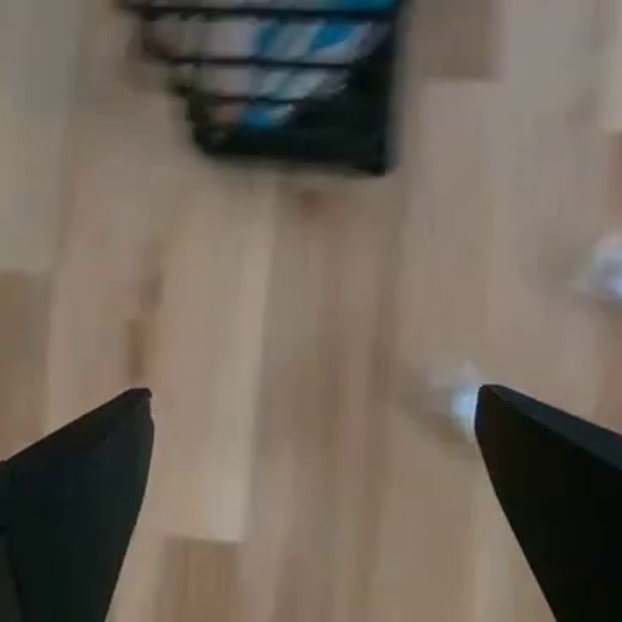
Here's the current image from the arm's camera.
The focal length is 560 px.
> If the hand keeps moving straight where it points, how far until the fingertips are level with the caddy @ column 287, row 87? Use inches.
Around 6 in
